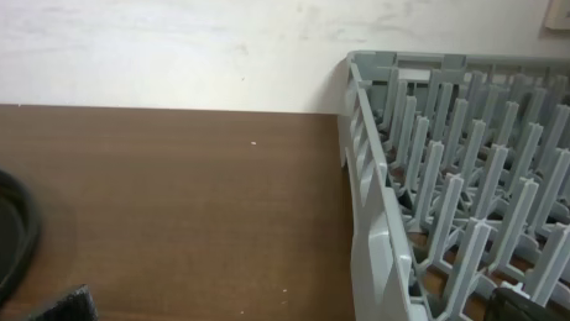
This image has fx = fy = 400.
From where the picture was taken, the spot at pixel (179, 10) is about 56 centimetres away.
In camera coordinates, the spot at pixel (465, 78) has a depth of 56 centimetres.
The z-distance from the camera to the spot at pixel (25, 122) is 58 centimetres.
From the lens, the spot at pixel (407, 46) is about 57 centimetres away.
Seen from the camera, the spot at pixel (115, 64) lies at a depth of 60 centimetres.
